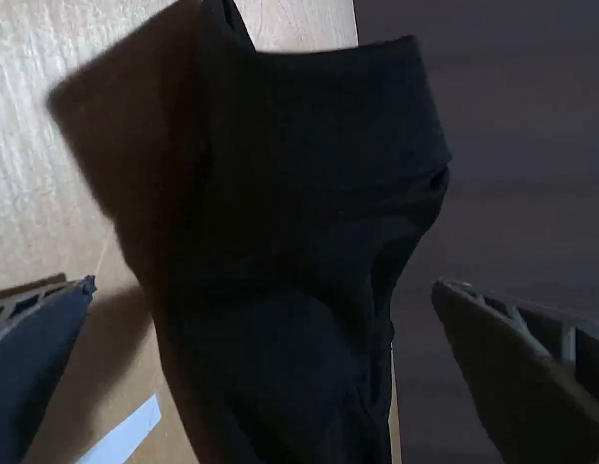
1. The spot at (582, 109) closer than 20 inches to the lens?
No.
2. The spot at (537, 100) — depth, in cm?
86.7 centimetres.
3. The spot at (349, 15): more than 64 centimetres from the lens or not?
No.
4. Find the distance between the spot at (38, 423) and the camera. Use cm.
The camera is 9.1 centimetres from the spot at (38, 423).
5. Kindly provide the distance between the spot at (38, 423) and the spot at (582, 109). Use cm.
Roughly 97.8 centimetres.
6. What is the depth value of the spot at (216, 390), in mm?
That's 179 millimetres.
